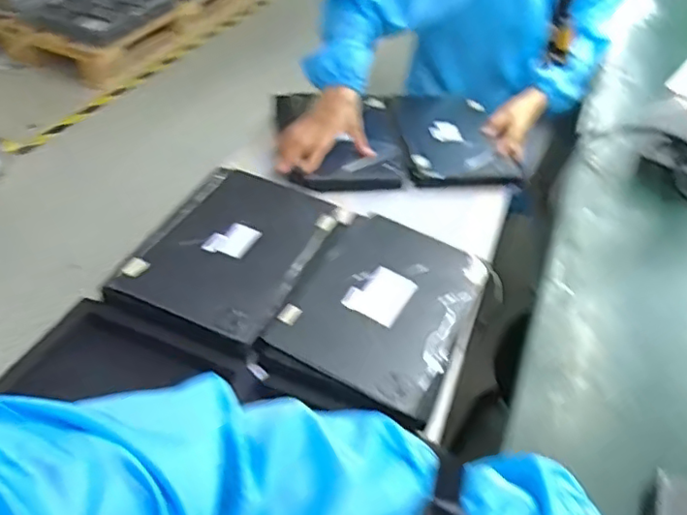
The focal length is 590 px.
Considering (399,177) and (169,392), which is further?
(399,177)

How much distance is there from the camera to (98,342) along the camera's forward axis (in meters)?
0.65

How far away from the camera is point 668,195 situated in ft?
2.64

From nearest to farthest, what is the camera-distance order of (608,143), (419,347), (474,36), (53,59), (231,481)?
1. (231,481)
2. (419,347)
3. (608,143)
4. (474,36)
5. (53,59)

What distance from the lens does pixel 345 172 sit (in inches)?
35.44

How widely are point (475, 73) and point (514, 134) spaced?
153 millimetres

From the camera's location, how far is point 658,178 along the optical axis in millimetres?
809

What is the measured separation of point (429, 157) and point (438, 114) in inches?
6.37

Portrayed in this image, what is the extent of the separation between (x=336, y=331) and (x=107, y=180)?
1234mm

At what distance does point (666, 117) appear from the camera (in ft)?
2.43

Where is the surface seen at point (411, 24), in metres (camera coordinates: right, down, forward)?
(0.117, -0.402, 1.019)

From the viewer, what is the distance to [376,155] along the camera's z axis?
0.94 m

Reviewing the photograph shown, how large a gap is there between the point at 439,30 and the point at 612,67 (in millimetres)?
1569

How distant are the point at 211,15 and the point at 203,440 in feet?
8.38

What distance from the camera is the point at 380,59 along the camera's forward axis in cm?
112.1

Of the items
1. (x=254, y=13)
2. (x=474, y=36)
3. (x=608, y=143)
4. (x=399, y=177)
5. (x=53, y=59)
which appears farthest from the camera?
(x=254, y=13)

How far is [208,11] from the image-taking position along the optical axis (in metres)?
2.51

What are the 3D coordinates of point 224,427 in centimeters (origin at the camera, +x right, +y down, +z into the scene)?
(-6.5, 9.3, 32.2)

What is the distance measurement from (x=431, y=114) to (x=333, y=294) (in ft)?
1.74

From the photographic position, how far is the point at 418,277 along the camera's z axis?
2.309 feet

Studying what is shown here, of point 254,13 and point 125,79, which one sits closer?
point 125,79

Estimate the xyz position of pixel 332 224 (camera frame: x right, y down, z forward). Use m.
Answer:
(-0.014, -0.043, 0.752)

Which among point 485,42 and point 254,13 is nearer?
point 485,42
